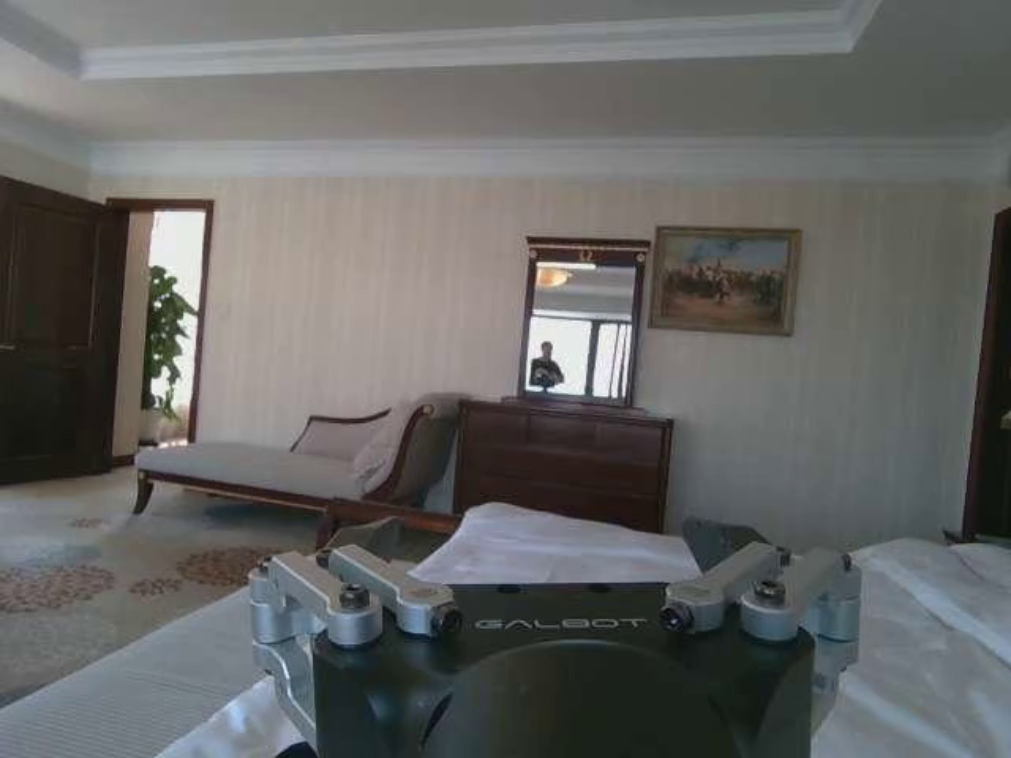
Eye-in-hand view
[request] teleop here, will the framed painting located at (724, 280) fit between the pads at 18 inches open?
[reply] no
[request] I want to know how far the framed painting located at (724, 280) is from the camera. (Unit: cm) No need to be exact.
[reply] 356 centimeters
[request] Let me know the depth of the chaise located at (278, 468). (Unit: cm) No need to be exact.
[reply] 354 centimeters
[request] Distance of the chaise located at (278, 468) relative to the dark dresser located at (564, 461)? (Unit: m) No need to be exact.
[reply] 1.62 meters
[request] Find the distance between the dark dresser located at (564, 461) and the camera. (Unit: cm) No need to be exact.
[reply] 330 centimeters
